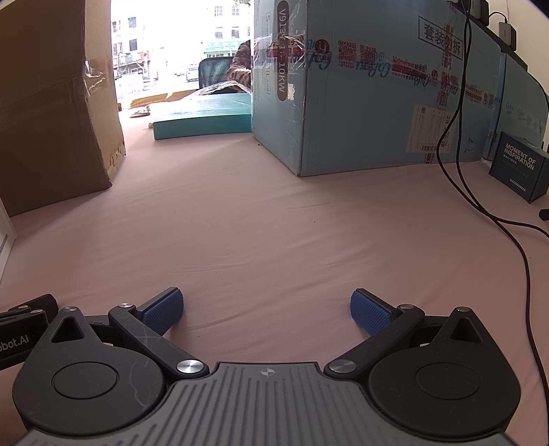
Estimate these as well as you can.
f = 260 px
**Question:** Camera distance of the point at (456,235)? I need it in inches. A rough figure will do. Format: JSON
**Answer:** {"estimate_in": 8}

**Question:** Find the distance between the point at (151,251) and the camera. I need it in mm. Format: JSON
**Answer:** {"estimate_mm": 186}

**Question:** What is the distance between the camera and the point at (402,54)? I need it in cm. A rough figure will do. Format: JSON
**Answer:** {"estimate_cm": 24}

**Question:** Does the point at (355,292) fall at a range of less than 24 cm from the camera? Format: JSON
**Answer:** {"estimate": true}

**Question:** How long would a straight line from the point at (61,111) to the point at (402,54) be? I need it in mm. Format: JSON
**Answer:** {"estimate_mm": 406}

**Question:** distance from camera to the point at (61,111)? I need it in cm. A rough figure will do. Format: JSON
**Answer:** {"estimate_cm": 19}

